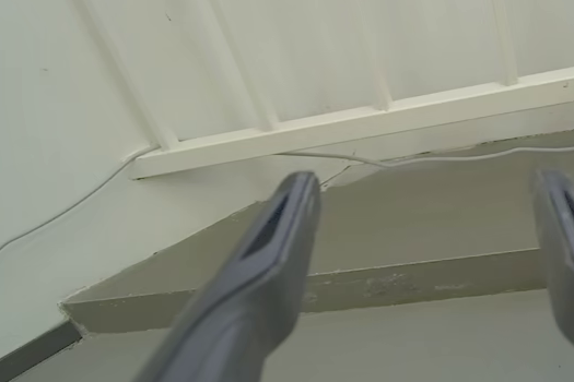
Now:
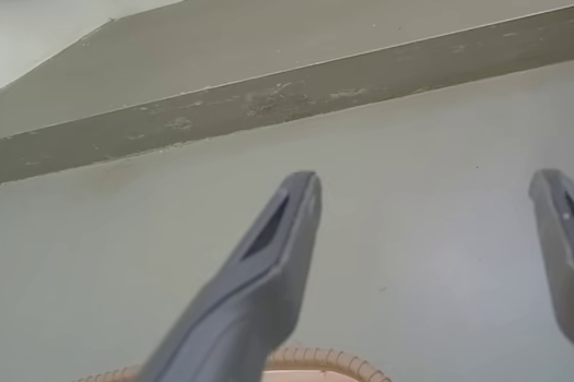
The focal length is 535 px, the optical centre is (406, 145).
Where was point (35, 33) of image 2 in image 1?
[198, 207]
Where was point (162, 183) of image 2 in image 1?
[286, 348]
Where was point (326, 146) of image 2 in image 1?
[429, 333]
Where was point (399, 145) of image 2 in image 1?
[493, 340]
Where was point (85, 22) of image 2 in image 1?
[236, 202]
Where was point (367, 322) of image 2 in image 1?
out of view
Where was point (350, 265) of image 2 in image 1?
out of view
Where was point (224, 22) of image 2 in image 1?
[350, 216]
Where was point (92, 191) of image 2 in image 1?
hidden
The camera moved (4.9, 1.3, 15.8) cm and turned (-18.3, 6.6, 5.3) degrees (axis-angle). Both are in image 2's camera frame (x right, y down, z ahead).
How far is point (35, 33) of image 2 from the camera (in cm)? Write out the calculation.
In image 1: (198, 207)
Lens distortion: too large to triangulate
Estimated depth ~ 78.2 cm
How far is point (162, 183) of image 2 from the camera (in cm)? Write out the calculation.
In image 1: (286, 348)
Lens distortion: small
Corrected for the turn = (286, 348) rotated by (18.3, -6.6, -5.3) degrees = (241, 184)
Shift in x = 241 - 162 = 79 px
Pixels from centre = 241 - 406 = -165 px
Depth = (focal length * move right - pixels from centre * move ahead) / shift = (535 * 4.9 - (-165) * 15.8) / 79 = (2621.5 - (-2607)) / 79 = 5228.5 / 79 = 66.2 cm
